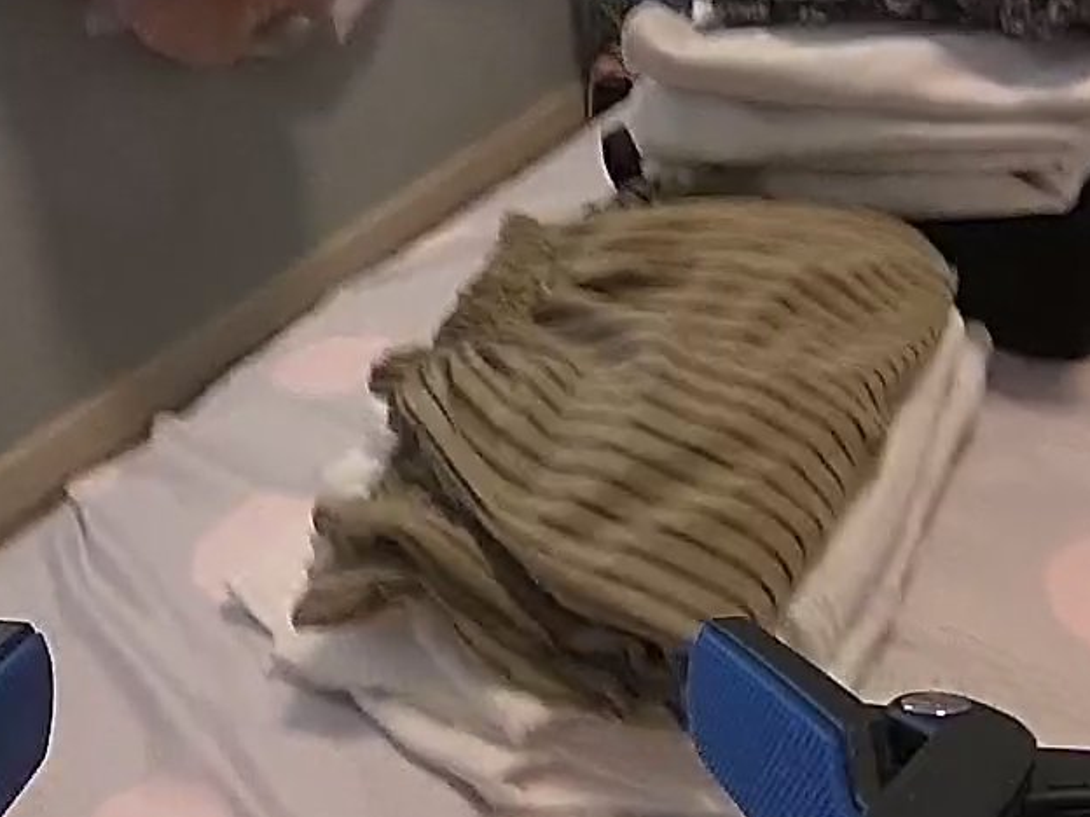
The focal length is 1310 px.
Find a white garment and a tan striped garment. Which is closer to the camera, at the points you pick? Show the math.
White garment: at (947, 77), depth ≈ 56.8 cm
Tan striped garment: at (647, 407), depth ≈ 46.1 cm
Compare the depths: 46.1 < 56.8
Closer: tan striped garment
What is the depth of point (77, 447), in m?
1.606
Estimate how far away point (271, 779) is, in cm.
46.0
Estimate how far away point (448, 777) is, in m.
0.450
